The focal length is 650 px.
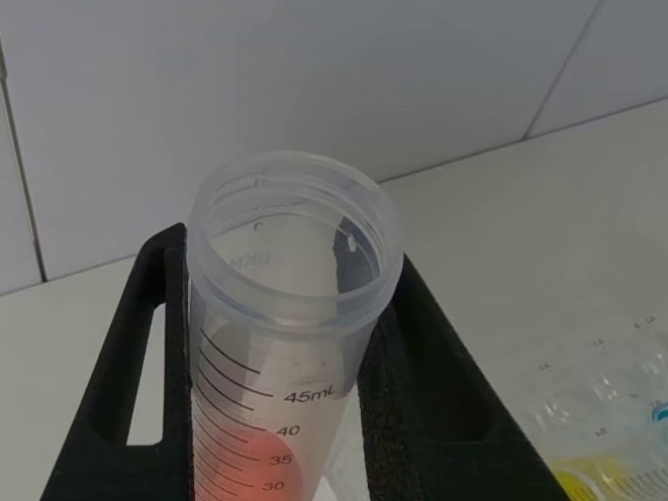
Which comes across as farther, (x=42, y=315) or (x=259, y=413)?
(x=42, y=315)

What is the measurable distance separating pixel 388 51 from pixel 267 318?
13.42 inches

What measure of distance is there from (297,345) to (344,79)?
0.33m

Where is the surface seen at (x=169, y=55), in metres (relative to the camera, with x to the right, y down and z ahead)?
(-0.083, -0.098, 0.319)

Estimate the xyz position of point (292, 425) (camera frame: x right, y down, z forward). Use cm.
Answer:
(-0.7, 3.0, 11.0)

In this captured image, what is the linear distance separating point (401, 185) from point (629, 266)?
0.17 meters

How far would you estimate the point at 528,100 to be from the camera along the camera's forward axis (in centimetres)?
53.2

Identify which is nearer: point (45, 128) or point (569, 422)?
point (45, 128)

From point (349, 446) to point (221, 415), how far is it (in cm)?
26.2

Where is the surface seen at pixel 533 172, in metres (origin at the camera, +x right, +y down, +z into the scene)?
(0.153, -0.062, 0.553)

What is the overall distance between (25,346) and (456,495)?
0.35m

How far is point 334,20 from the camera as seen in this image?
36.3 centimetres

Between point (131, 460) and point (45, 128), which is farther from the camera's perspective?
point (45, 128)

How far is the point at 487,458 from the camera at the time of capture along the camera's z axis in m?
0.08

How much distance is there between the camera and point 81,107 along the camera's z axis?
31.2 centimetres

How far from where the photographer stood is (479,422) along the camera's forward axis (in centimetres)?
8.7

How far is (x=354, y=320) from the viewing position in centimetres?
9.6

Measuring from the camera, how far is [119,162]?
1.156 ft

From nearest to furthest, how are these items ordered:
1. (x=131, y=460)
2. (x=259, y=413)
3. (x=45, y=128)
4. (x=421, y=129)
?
1. (x=131, y=460)
2. (x=259, y=413)
3. (x=45, y=128)
4. (x=421, y=129)

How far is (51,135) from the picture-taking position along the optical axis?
0.31 meters

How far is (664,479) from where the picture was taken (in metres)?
0.33

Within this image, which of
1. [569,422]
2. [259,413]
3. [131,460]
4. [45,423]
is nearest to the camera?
[131,460]

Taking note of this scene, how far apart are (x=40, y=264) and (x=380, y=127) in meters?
0.24
